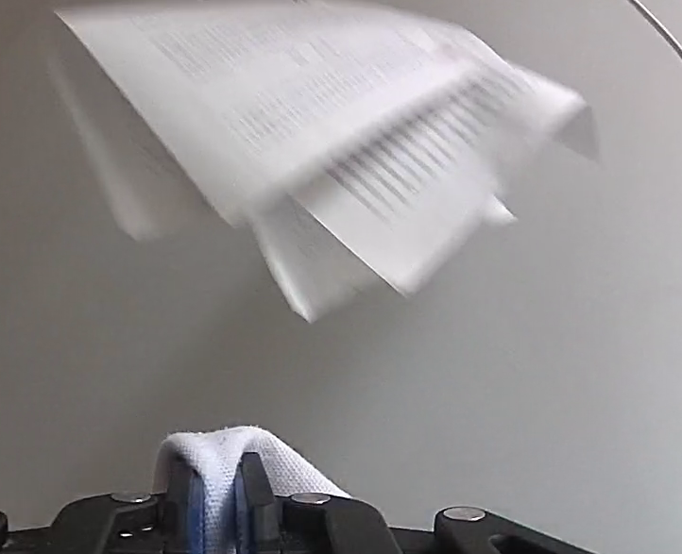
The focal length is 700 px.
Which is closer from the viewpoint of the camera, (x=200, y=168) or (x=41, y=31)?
(x=200, y=168)

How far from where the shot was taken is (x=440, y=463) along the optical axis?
0.705 metres

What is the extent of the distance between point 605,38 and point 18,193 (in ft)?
2.234

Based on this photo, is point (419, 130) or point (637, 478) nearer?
point (419, 130)

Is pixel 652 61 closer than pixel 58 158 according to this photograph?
Yes

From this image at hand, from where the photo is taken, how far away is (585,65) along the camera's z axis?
650 mm

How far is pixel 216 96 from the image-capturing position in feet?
0.984

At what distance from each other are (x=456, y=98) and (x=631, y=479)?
1.616 feet

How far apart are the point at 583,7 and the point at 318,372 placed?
464 mm

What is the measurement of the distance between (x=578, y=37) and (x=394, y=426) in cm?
43.5

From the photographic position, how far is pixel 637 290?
0.654 meters

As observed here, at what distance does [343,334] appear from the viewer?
71.4cm

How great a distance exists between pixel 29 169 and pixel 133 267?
0.185 meters

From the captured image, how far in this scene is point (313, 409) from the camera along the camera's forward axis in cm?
72.6

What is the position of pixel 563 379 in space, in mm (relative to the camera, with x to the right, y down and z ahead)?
(224, 99, 675)

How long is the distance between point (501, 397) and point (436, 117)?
41.1 cm

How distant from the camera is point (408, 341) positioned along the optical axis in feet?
2.309

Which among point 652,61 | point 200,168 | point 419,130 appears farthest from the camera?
point 652,61

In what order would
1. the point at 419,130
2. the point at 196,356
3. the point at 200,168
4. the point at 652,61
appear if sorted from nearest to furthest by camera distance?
the point at 200,168, the point at 419,130, the point at 652,61, the point at 196,356

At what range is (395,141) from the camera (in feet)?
1.099

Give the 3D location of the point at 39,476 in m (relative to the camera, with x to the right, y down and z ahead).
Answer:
(-0.372, 0.251, 0.797)

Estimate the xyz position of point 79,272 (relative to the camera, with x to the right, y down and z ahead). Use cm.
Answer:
(-29.6, -0.7, 76.5)

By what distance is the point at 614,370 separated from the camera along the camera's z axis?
66.3 centimetres
